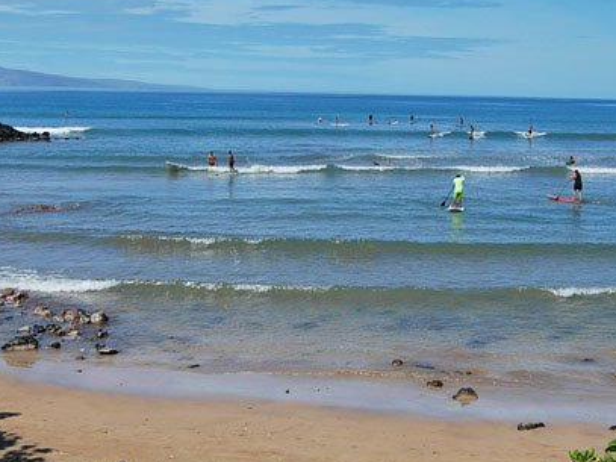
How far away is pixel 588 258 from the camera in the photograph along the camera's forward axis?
24344 millimetres

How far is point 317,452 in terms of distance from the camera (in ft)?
37.5

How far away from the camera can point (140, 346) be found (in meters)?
16.5

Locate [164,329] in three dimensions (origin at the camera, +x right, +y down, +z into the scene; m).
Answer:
(-2.74, 1.88, 17.65)

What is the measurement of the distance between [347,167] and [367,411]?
36367 millimetres

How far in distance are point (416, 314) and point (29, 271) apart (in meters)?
9.78

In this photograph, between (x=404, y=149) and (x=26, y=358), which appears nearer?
(x=26, y=358)

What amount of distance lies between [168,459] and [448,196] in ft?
89.0

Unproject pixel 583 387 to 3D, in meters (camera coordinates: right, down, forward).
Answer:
(4.29, 2.42, 14.08)

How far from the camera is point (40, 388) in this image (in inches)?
553

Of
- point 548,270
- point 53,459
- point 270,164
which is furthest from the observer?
point 270,164

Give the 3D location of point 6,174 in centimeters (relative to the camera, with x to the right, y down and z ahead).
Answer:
(-1446, -272, 4440)

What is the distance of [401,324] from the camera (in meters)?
17.8

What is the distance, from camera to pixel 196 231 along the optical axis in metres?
28.1

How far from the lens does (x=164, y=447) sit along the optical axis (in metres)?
11.6

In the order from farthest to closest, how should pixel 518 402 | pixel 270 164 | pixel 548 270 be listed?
pixel 270 164 → pixel 548 270 → pixel 518 402

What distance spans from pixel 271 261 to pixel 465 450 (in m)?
13.0

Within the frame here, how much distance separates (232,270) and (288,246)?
3.31 m

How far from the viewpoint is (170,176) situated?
4490 centimetres

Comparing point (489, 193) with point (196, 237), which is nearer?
point (196, 237)

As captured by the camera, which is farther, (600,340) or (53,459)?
(600,340)

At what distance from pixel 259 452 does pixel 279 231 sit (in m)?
16.9

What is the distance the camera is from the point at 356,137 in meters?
75.6
